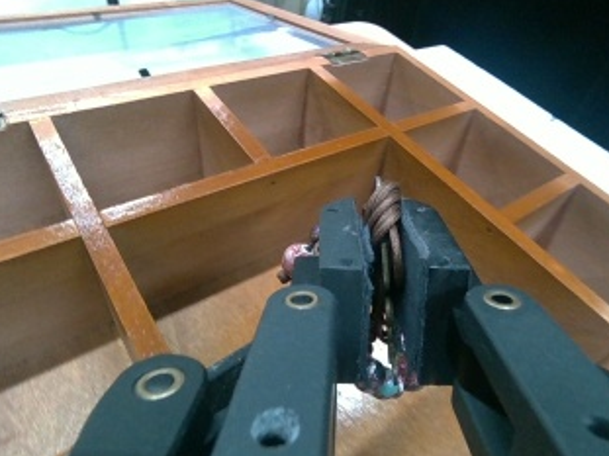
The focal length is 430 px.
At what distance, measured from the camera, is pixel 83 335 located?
0.157 meters

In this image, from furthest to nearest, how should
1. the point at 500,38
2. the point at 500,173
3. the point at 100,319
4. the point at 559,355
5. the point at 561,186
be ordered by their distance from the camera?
the point at 500,38 → the point at 500,173 → the point at 561,186 → the point at 100,319 → the point at 559,355

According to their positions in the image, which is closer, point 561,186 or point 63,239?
point 63,239

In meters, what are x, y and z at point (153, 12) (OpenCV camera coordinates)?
(-0.113, -0.162, 0.326)

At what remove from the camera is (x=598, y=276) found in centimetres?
19.2

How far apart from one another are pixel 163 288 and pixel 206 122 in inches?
2.93

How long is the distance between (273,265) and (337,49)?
132 mm

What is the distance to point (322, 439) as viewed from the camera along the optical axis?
0.152 feet

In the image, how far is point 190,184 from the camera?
15.0 cm

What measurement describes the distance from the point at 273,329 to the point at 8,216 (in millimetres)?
164

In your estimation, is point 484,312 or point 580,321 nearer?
point 484,312

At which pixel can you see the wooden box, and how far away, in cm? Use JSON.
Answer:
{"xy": [100, 259], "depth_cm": 12.4}

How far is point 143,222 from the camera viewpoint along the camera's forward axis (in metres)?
0.140

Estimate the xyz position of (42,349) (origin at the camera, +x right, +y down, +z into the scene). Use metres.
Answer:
(-0.090, 0.042, 0.151)

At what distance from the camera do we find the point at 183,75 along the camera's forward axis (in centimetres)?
20.1

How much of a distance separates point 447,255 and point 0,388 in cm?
15.2

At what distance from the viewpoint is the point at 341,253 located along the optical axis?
8.4 cm

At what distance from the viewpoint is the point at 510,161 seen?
21.1 cm
